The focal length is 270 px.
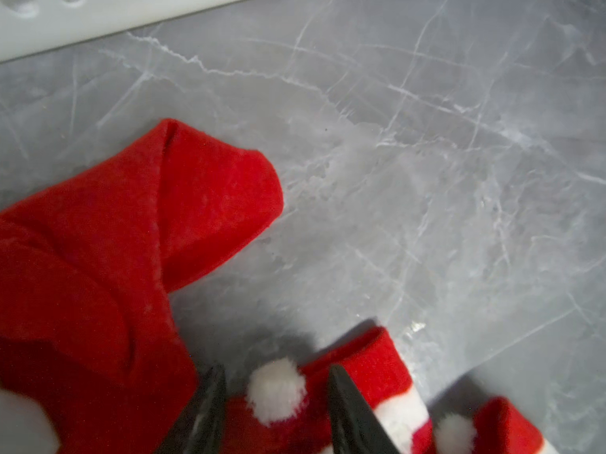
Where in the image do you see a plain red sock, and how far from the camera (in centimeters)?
(100, 245), 7.7 centimeters

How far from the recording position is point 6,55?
0.311 feet

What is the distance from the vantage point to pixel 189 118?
10.7 cm

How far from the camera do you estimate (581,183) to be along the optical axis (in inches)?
5.82

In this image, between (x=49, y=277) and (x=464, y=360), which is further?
(x=464, y=360)

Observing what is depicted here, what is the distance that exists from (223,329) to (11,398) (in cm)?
6.2

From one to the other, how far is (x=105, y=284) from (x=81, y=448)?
0.152ft

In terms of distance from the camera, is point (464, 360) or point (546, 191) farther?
point (546, 191)

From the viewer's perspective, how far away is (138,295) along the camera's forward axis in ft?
0.259

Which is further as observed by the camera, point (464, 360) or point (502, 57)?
point (502, 57)

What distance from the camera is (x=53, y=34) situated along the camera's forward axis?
0.097 meters

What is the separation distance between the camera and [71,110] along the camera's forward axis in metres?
0.097

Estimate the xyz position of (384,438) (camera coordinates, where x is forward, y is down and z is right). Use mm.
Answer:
(65, 48, 19)

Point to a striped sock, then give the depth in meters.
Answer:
(379, 352), 0.101 meters

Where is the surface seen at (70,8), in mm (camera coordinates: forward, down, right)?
(92, -76, -86)

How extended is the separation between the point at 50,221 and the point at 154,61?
72mm

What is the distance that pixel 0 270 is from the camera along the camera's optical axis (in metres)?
0.071

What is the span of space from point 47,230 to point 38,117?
49mm

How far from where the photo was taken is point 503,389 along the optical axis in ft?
0.395
